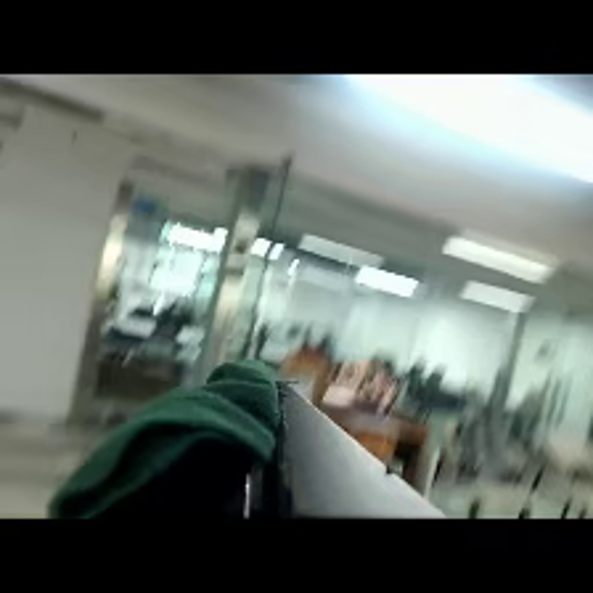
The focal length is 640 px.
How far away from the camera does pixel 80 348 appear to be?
2.851 meters
